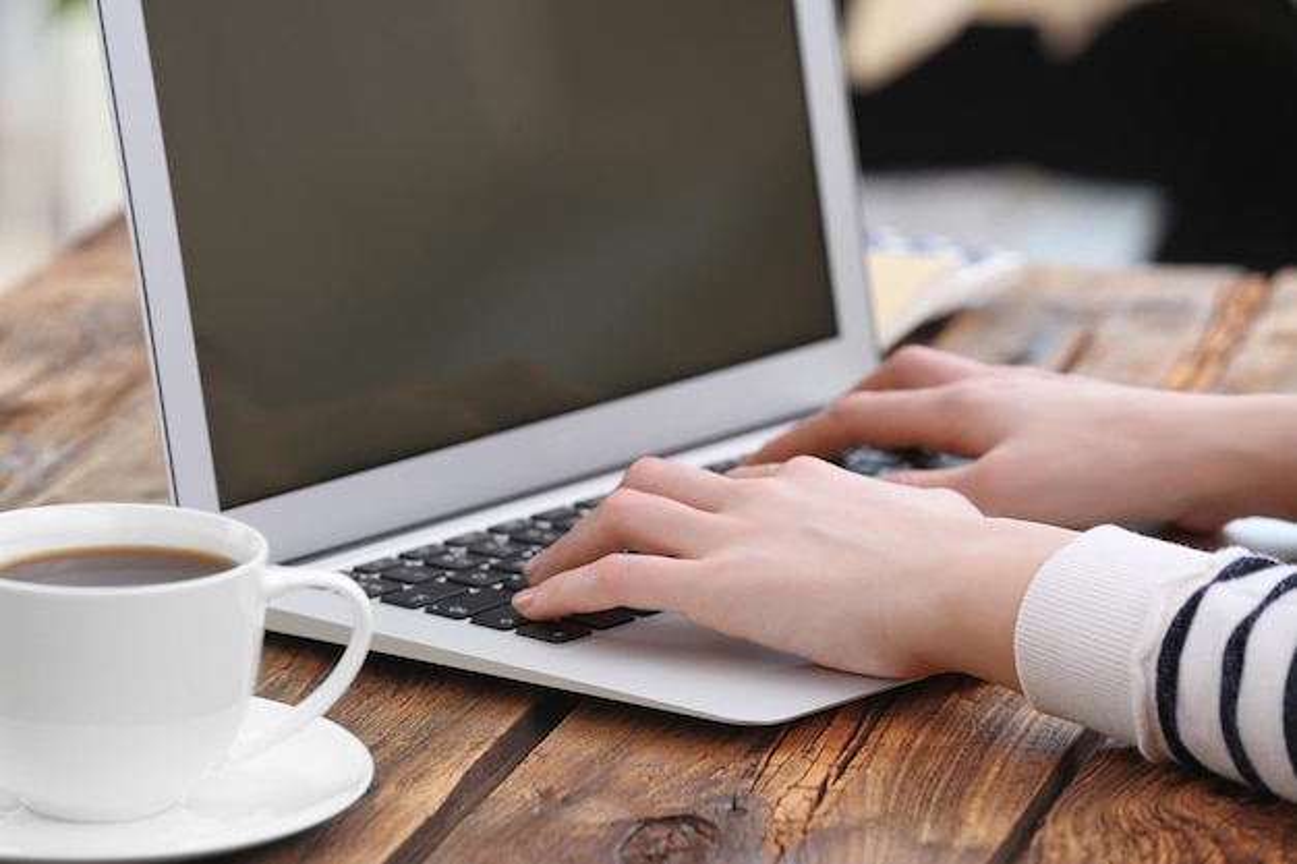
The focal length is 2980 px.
depth from camera for the striped cuff at (x=1103, y=630)
a: 47 cm
b: 25 cm
c: 91 cm
Answer: c
please estimate depth for pixel (x=537, y=166)
a: 115 cm
b: 60 cm
c: 31 cm
d: 223 cm
Answer: a
distance camera the laptop keyboard at (x=512, y=543)
a: 32 cm
b: 108 cm
c: 72 cm
d: 48 cm
Answer: b
